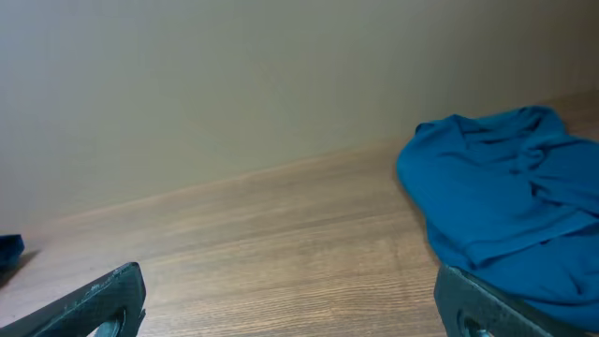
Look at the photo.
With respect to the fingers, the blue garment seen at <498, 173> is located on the right.
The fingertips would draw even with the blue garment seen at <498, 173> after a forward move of 11in.
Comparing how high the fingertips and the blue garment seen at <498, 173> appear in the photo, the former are lower.
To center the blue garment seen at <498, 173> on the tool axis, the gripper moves 10in right and 4in down.
